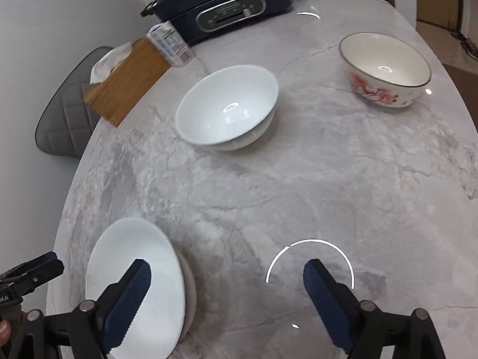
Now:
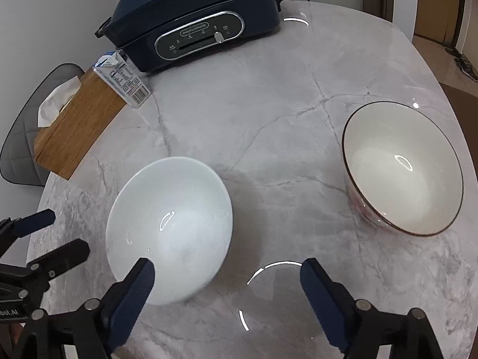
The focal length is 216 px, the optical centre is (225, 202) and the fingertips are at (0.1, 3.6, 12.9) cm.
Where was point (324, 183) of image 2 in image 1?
[336, 88]
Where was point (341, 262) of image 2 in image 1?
[358, 130]
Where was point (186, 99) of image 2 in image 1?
[226, 55]
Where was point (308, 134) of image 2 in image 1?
[321, 64]
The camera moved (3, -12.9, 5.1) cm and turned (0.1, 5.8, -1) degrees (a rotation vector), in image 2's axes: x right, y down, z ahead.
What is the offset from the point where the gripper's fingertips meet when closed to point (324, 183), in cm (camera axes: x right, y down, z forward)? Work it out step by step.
Same point in image 1: (336, 88)
Lens distortion: too large to triangulate
Depth by eye ≈ 19.2 cm
Right of the camera ≈ 9.5 cm
Down from the camera ≈ -1.8 cm
Offset = (right, down, depth) - fingertips = (9.5, -1.8, 19.2) - (0.1, 3.6, 12.9) = (9.4, -5.4, 6.3) cm
Between the fingers? no
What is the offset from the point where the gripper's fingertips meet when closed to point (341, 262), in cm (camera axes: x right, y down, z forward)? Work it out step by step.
Same point in image 1: (358, 130)
Lens distortion: too large to triangulate
Depth by eye ≈ 16.3 cm
Right of the camera ≈ 10.0 cm
Down from the camera ≈ 5.1 cm
Offset = (right, down, depth) - fingertips = (10.0, 5.1, 16.3) - (0.1, 3.6, 12.9) = (9.9, 1.5, 3.4) cm
Between the fingers? no
